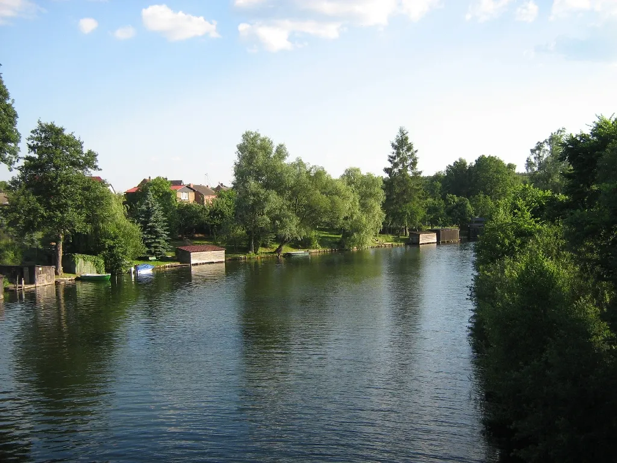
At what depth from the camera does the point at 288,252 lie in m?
79.7

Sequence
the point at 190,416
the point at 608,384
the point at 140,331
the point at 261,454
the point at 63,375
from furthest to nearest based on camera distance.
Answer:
1. the point at 140,331
2. the point at 63,375
3. the point at 190,416
4. the point at 261,454
5. the point at 608,384

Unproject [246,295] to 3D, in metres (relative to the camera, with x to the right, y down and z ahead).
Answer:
(-5.18, 5.28, 43.97)

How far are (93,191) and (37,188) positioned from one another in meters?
5.13

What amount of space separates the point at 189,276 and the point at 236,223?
19.1 metres

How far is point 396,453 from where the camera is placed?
16078mm

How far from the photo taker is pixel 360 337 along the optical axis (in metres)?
29.3

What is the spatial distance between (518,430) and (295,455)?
6.55 meters

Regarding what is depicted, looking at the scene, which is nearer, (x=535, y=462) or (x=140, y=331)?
(x=535, y=462)

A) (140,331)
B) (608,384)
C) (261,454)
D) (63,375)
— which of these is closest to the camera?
(608,384)

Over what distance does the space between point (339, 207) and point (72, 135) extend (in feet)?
127

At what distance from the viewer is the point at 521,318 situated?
16281mm

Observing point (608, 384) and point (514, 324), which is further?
point (514, 324)

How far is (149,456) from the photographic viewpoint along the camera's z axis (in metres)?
16.1

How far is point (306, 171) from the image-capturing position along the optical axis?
79.0m

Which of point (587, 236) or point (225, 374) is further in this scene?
point (225, 374)

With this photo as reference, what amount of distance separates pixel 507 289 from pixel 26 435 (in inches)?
692

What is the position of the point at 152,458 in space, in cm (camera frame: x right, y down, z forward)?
(-471, 683, 1594)

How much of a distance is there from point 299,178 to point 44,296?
41084 mm

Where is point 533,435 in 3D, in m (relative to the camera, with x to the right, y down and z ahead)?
(6.16, 5.59, 14.49)

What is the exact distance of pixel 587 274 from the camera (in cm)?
1647

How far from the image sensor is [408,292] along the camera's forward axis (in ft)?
145

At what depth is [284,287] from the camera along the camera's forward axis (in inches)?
1893
